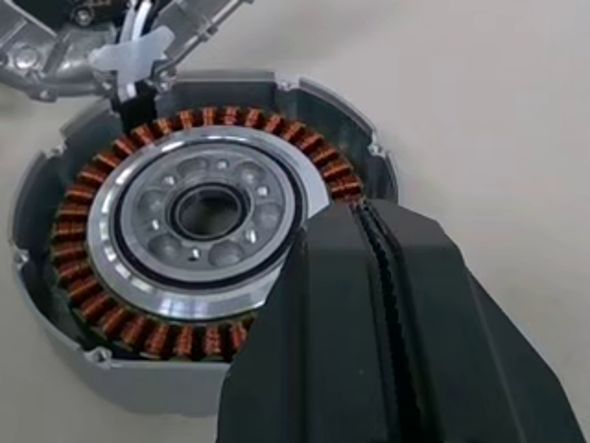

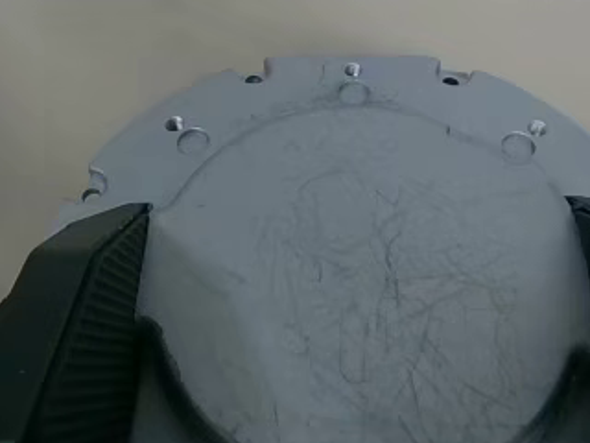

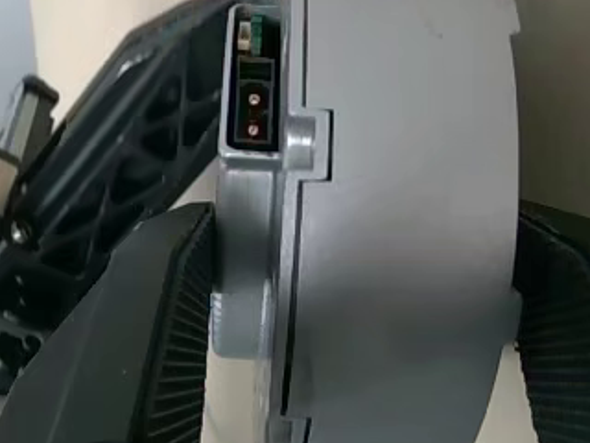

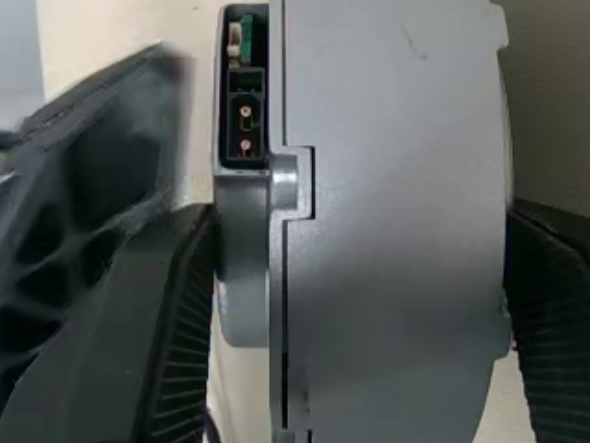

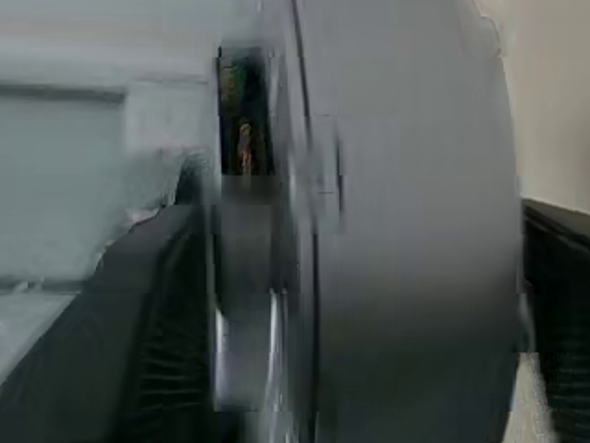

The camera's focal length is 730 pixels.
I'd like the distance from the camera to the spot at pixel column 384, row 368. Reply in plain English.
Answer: Around 8.6 centimetres.
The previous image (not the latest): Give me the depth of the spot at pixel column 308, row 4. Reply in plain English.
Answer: Depth: 9.0 centimetres.
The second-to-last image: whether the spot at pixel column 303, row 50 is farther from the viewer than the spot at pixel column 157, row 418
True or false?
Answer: true
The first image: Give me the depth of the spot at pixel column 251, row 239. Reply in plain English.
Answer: Close to 16.5 centimetres.
